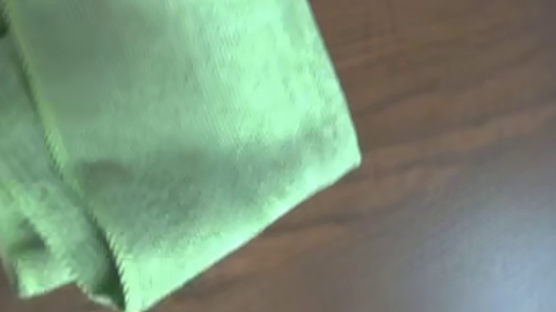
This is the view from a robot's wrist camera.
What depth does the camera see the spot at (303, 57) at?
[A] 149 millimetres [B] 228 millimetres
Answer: B
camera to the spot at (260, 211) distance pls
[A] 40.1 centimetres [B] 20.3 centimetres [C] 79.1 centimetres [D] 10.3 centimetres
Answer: B
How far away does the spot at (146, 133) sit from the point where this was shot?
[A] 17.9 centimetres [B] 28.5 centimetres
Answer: A
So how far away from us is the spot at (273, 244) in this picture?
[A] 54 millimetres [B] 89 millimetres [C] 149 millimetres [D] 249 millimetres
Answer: D
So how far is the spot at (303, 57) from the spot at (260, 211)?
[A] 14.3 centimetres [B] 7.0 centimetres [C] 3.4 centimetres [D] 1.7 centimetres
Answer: B
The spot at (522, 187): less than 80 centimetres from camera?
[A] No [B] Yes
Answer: B
